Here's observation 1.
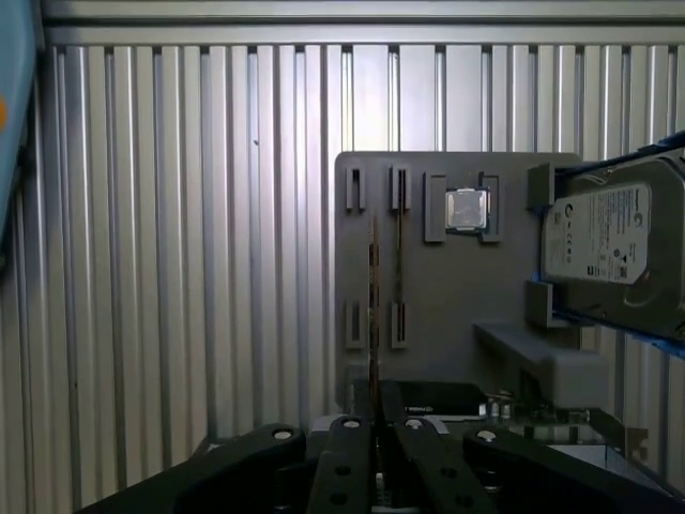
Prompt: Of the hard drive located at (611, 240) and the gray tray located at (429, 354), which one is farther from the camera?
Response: It would be the gray tray.

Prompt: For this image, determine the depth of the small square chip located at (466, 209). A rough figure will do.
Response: About 34 centimeters from the camera.

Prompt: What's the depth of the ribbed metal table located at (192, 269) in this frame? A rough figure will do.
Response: Depth: 36 centimeters.

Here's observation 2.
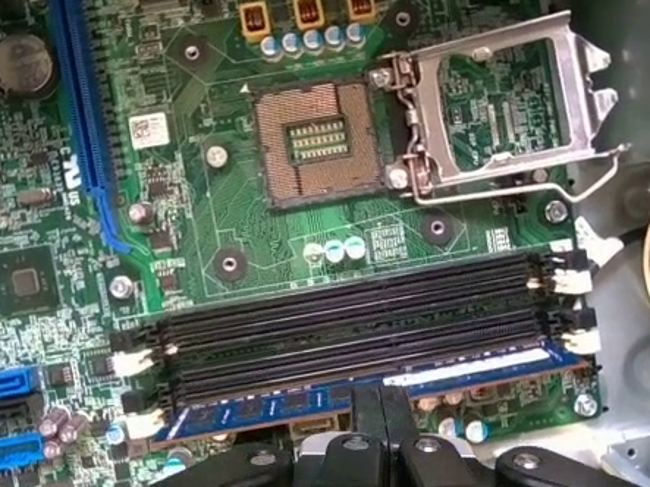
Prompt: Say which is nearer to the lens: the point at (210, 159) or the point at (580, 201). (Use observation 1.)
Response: The point at (580, 201) is closer.

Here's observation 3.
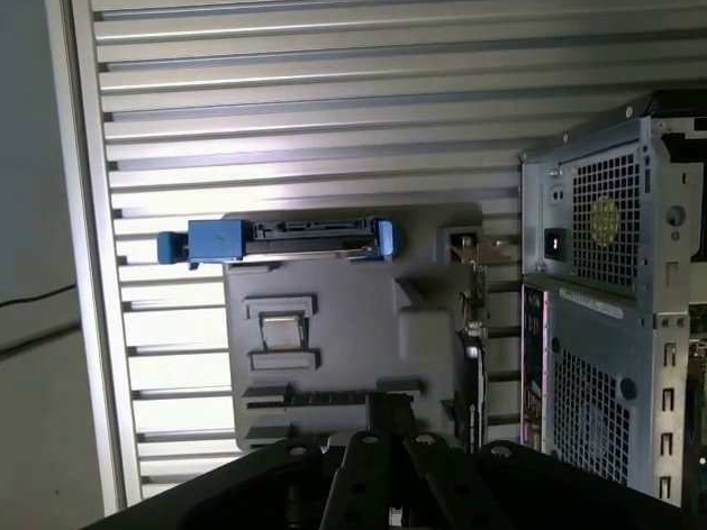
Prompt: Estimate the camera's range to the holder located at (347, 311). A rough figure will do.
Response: Its depth is about 37 centimeters.

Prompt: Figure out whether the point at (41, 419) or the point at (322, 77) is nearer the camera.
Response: The point at (322, 77) is nearer.

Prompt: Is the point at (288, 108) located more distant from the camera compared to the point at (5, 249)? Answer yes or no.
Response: No

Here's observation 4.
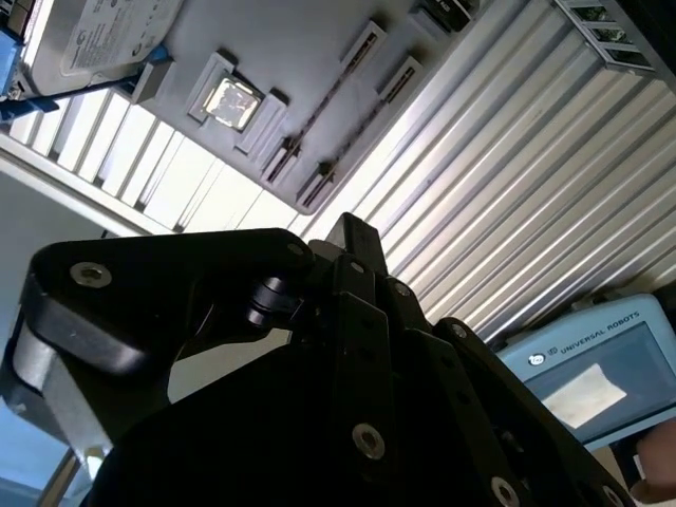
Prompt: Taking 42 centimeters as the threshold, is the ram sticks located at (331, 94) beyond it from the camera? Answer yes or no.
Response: No

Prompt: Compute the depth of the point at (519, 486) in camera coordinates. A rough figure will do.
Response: It's about 7 centimeters away.

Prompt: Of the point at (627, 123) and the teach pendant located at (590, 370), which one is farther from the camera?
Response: The teach pendant located at (590, 370) is the farther one.

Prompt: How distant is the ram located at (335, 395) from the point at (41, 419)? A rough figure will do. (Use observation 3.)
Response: approx 125 centimeters

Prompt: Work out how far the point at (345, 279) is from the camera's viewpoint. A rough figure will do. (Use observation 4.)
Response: About 11 centimeters.

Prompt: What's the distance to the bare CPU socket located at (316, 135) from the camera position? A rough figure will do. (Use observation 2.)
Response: Somewhere near 20 centimeters.

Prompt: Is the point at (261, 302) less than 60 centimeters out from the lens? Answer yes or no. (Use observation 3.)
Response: Yes

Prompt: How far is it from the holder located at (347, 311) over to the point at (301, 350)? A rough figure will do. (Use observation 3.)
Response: Roughly 5 centimeters.

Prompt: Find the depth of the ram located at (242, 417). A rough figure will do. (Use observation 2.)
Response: Maybe 18 centimeters.

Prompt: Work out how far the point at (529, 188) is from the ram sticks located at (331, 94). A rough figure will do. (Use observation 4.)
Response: I get 20 centimeters.

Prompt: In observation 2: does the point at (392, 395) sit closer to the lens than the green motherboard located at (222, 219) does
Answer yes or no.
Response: Yes

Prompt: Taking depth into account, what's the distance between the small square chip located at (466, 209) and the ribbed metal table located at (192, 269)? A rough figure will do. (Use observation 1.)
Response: I'd say 23 centimeters.

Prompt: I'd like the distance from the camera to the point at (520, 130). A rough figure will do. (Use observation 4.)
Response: Maybe 35 centimeters.

